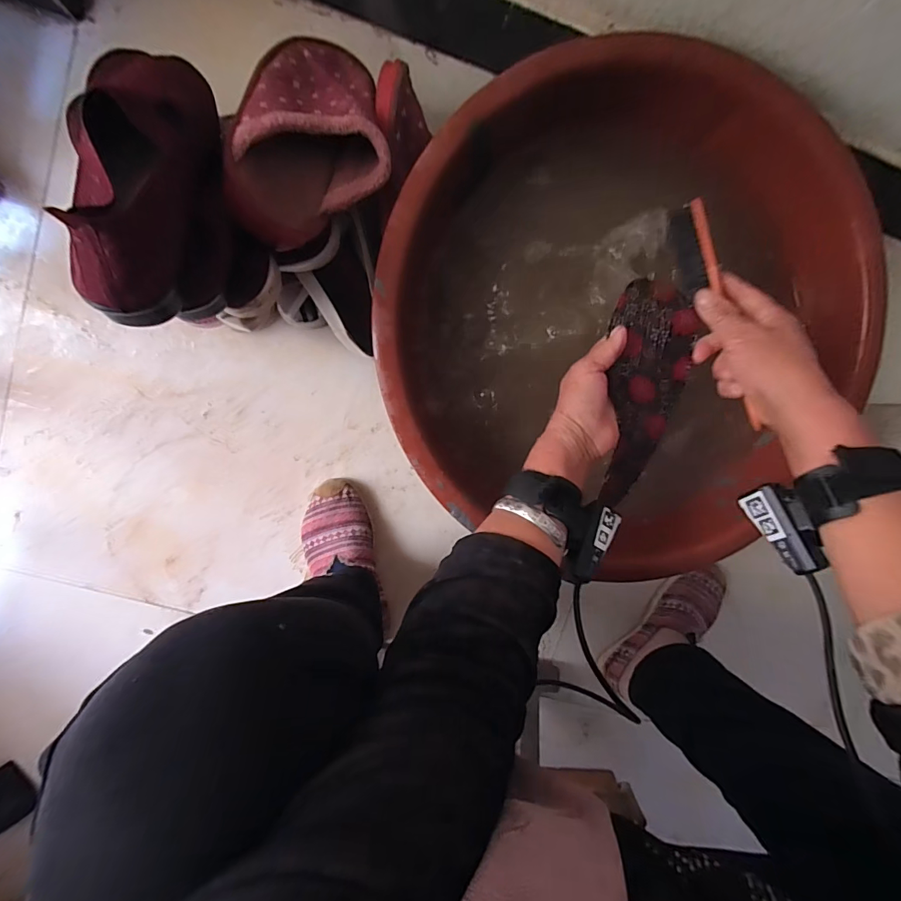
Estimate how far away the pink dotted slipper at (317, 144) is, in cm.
43.2
